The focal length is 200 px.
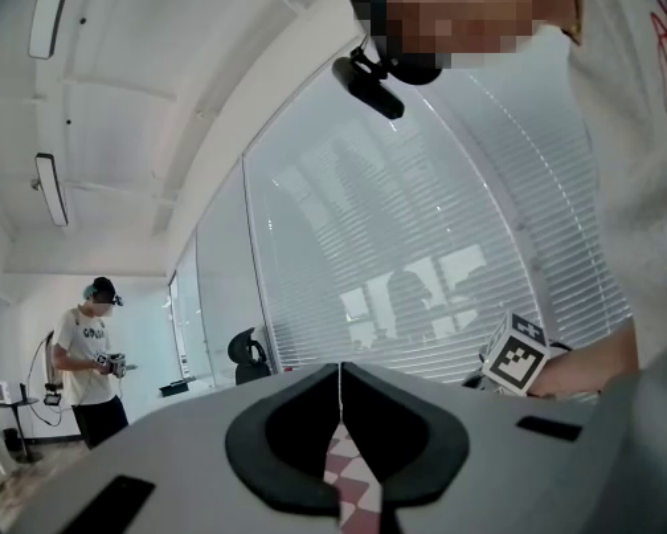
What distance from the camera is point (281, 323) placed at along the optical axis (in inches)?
37.52

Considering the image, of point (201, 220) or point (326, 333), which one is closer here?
point (326, 333)

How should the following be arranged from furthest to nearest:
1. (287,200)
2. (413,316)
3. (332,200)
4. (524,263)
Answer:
(287,200) > (332,200) > (413,316) > (524,263)

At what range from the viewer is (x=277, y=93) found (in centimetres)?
110.6

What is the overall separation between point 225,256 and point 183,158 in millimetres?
2082

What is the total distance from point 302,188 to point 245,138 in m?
0.918

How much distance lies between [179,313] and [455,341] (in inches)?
128.17

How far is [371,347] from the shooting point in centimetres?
65.1

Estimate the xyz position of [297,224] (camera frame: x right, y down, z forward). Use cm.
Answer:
(-16.6, -19.4, 89.5)

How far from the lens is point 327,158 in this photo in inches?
31.50

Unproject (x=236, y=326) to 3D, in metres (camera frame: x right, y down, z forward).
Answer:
(-0.646, 0.393, 1.222)

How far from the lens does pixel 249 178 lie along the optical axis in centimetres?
121.3

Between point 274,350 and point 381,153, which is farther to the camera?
point 274,350

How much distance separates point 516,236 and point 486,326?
0.809 feet

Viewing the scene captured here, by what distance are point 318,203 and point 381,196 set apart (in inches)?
11.44

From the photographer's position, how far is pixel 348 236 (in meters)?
0.721

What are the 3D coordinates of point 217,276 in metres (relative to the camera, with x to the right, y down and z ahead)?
(-0.905, 0.070, 1.443)

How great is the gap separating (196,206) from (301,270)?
1930mm

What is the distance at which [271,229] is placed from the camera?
101.5cm

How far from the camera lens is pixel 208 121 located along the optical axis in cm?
187.1

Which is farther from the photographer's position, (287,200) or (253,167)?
(253,167)

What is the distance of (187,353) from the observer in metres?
2.155

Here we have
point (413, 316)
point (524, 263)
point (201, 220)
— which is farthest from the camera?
point (201, 220)
